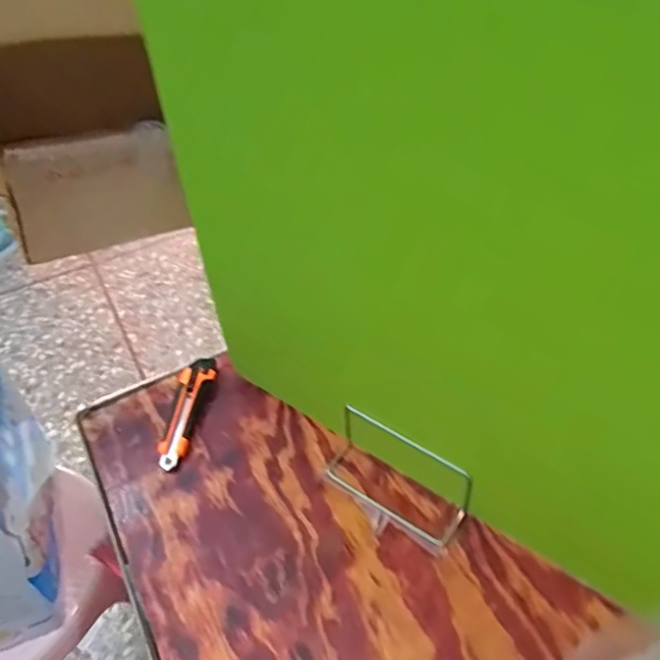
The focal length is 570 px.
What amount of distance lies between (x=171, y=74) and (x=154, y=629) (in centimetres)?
54.4

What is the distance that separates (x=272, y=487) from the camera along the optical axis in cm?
62.7

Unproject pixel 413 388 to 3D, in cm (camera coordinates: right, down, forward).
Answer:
(14.9, 10.3, 101.3)

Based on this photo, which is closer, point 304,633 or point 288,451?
point 304,633

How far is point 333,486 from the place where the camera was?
0.62 m

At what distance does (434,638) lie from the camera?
0.51 metres

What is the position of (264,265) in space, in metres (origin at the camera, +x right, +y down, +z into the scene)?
(-0.098, -0.096, 0.857)

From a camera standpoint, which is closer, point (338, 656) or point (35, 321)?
point (338, 656)

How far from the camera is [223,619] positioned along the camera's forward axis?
0.53m

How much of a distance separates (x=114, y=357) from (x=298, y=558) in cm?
125.9

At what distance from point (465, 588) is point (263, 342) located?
19.78 inches

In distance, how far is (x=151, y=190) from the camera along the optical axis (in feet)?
3.13

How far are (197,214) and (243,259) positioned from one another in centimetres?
10.7

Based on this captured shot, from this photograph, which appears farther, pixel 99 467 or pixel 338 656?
pixel 99 467

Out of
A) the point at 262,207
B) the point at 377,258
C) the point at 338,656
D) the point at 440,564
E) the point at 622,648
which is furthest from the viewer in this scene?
the point at 377,258

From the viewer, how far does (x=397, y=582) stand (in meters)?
0.54

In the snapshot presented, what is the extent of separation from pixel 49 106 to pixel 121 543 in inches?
28.92

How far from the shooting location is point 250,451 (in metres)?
0.66

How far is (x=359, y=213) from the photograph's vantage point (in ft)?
2.93

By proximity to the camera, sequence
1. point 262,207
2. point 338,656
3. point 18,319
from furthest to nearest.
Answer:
point 18,319
point 262,207
point 338,656

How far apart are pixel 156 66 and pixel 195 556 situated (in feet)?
1.62

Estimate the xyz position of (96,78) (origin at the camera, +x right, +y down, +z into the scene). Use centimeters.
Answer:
(-39.6, -42.8, 97.2)

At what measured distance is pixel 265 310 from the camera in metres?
0.90
